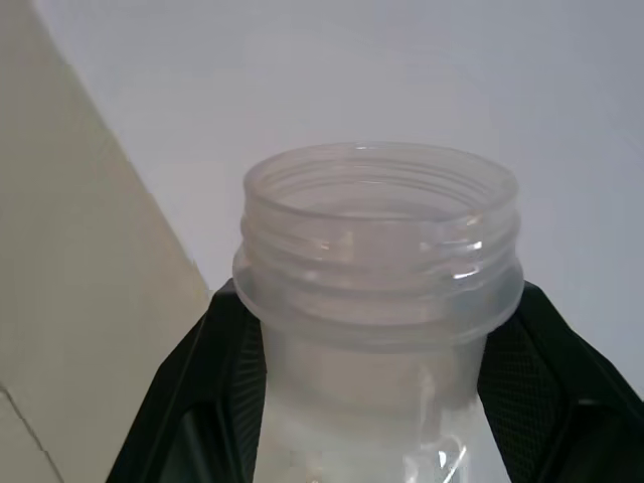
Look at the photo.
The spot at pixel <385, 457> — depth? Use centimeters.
about 8.9 centimeters

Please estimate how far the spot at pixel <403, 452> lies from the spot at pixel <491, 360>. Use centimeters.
about 3.1 centimeters

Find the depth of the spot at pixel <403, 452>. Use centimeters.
about 8.9 centimeters

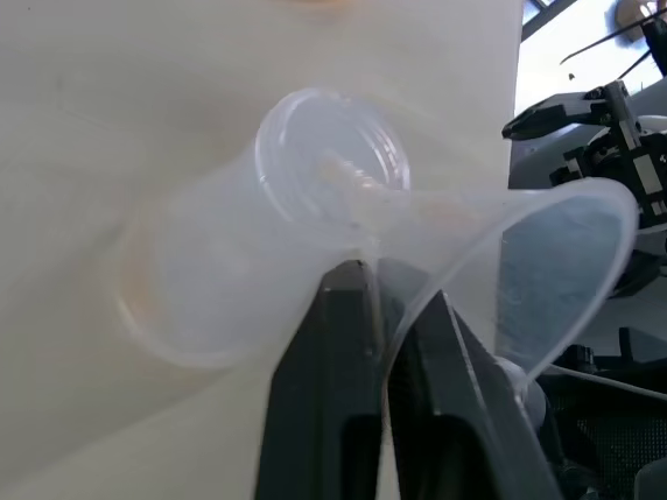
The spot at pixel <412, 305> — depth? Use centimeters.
about 7.2 centimeters

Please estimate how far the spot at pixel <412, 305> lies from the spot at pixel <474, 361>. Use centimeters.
about 1.3 centimeters

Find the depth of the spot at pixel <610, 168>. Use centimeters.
about 32.2 centimeters

